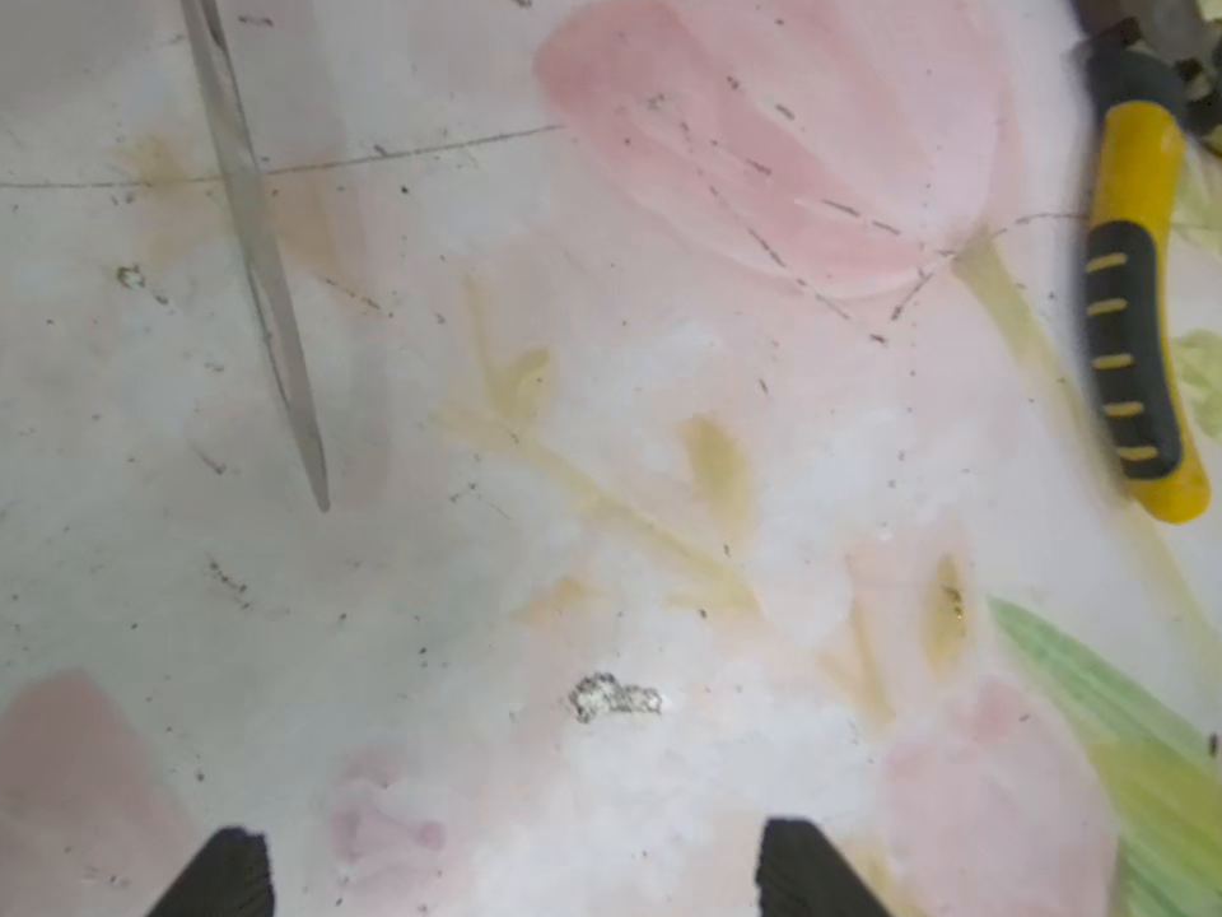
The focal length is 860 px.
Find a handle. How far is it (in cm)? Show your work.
Location: (1136, 85)
Opposite edges: (1123, 49), (1154, 514)
Size in pixels = √((1154 - 1123)² + (514 - 49)²) = 466 px
Actual size ≈ 9.7 cm
Distance from the camera = focal length × actual size / size in pixels = 860 × 9.7 / 466 = 17.9 cm
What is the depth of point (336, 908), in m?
0.151
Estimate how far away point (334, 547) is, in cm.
15.6
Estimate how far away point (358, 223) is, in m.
0.163
